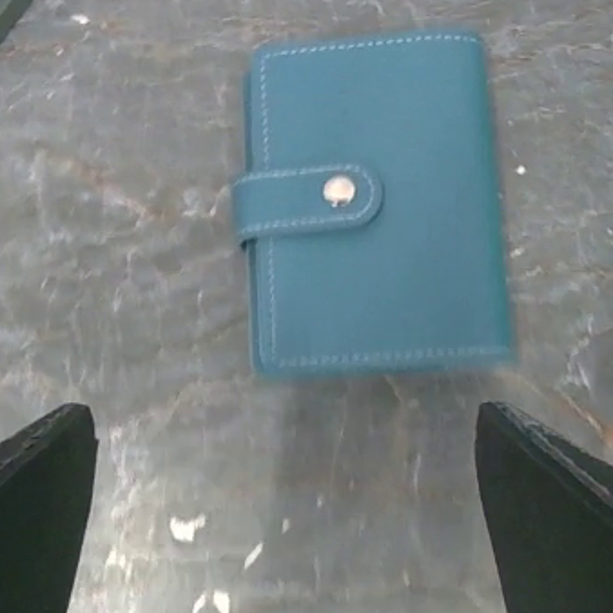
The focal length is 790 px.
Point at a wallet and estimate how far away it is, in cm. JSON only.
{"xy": [367, 216], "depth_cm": 22.9}
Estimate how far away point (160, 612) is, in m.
0.235
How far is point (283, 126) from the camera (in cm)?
24.1
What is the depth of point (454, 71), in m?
0.238
